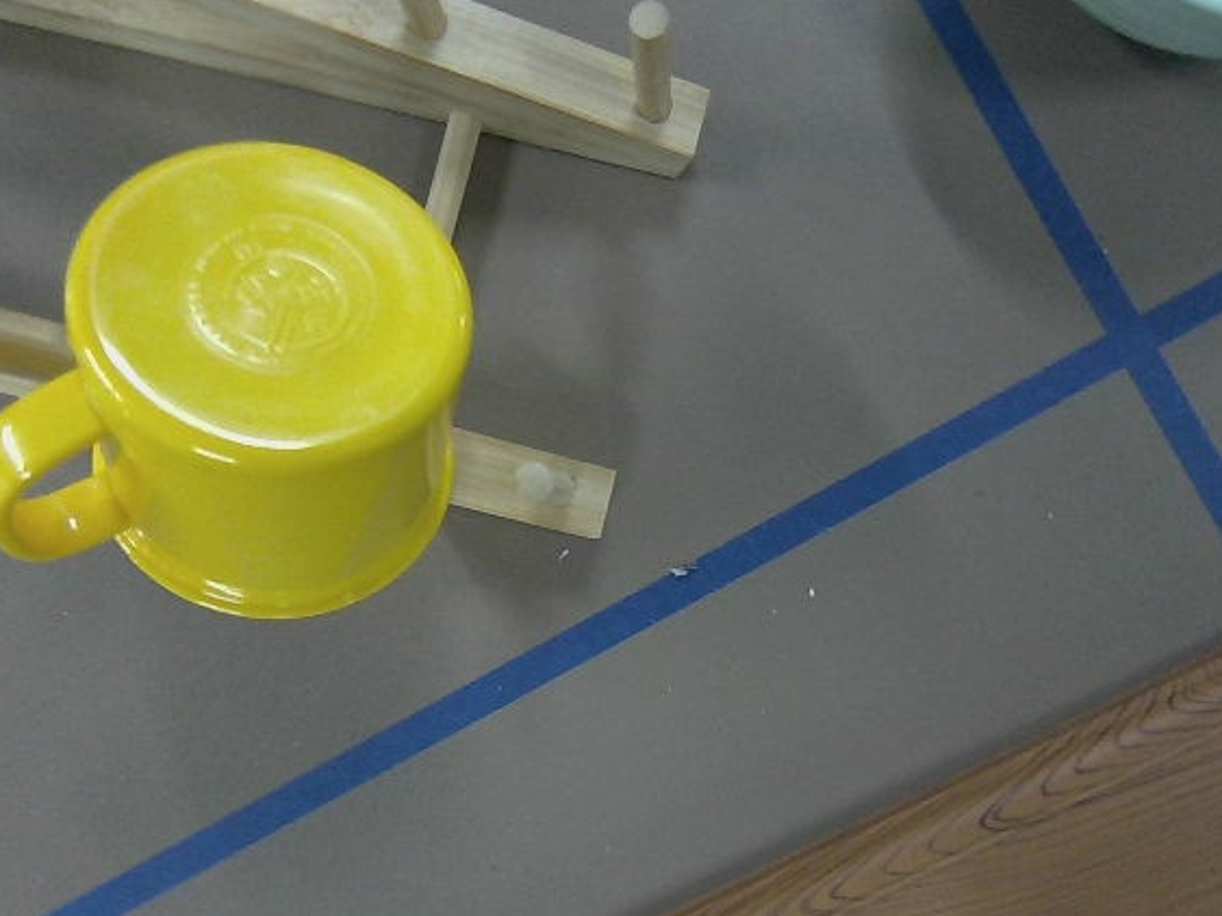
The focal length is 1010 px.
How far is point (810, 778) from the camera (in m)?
0.266
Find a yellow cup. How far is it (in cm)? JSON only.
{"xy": [272, 376], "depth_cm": 16.5}
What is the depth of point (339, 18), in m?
0.234
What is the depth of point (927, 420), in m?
0.269
